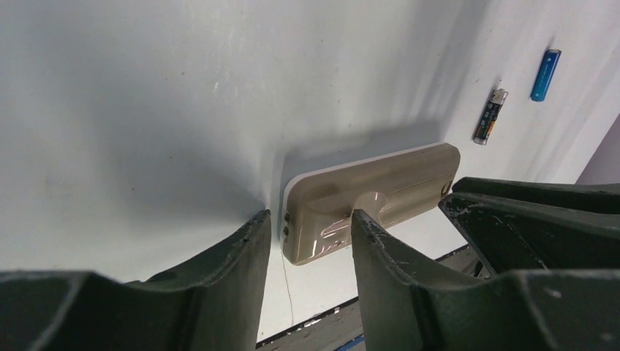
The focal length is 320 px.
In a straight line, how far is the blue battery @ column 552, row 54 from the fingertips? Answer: 25.3 cm
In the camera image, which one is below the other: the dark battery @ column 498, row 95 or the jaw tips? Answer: The jaw tips
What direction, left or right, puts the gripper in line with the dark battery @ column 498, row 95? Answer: Right
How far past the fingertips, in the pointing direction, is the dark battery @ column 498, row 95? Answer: 11.1 cm
